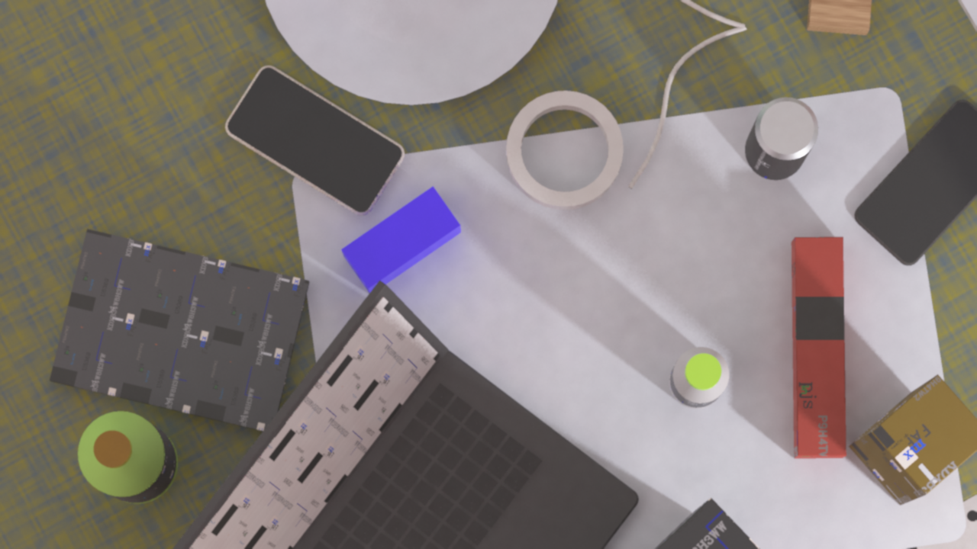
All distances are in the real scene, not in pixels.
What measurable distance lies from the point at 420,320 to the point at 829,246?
0.361 metres

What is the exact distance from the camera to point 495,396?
10.166ft

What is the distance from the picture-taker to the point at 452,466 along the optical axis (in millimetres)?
3091

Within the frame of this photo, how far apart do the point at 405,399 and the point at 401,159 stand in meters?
0.211

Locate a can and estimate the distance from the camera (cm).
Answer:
[781,138], 299.9 cm

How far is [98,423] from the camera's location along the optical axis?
9.693 feet

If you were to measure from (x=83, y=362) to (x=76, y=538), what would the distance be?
152 mm

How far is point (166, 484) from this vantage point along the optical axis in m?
3.069

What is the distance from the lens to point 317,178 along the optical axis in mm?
3124

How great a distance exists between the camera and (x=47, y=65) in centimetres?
314.4

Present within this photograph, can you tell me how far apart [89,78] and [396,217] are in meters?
0.304

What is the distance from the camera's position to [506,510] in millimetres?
3088

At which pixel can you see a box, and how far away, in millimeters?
(818,348), 3076 millimeters

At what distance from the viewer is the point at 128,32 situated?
314.7 centimetres

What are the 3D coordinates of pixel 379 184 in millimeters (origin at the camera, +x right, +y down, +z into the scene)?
(-95, -79, 3123)

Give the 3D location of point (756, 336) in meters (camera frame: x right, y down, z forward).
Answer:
(0.232, 0.054, 3.116)
